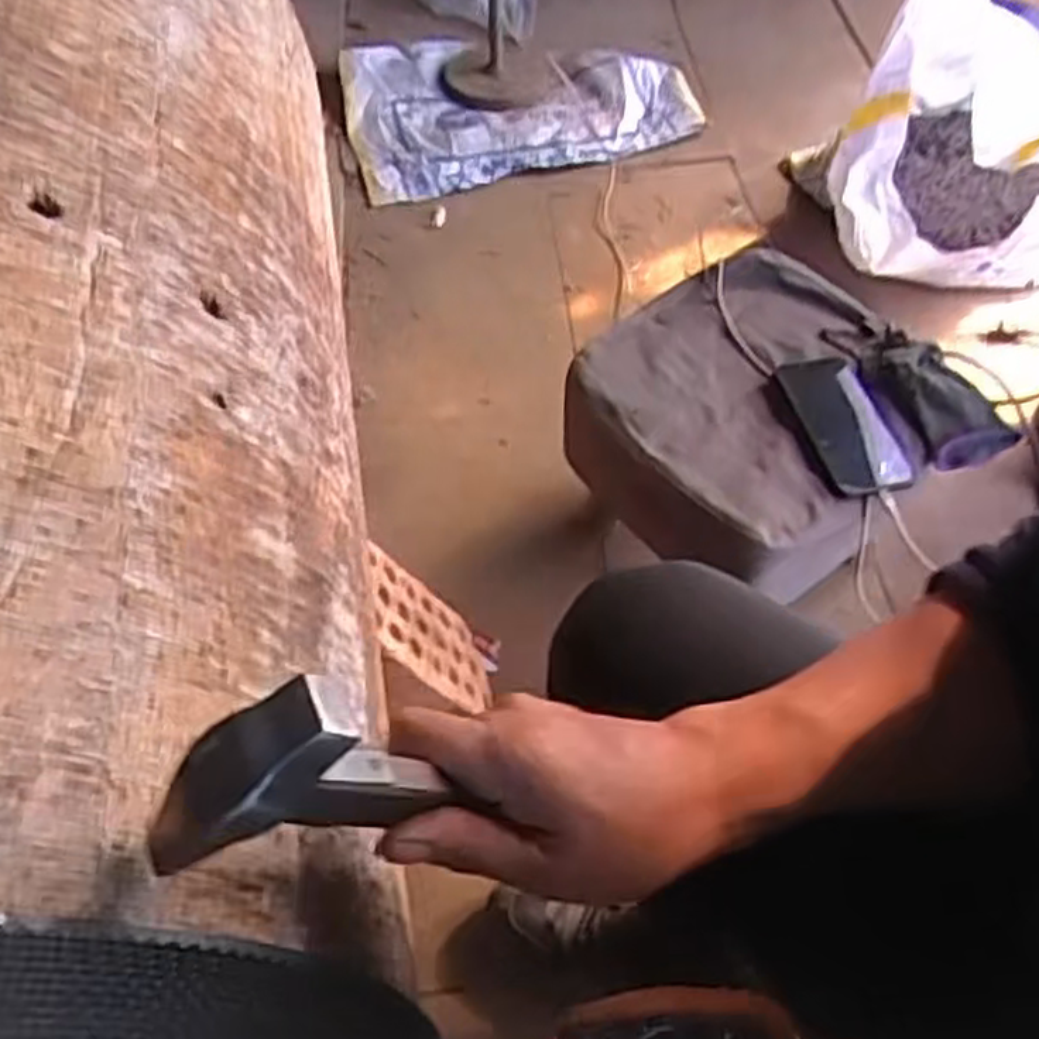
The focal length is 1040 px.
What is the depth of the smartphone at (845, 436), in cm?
94.9
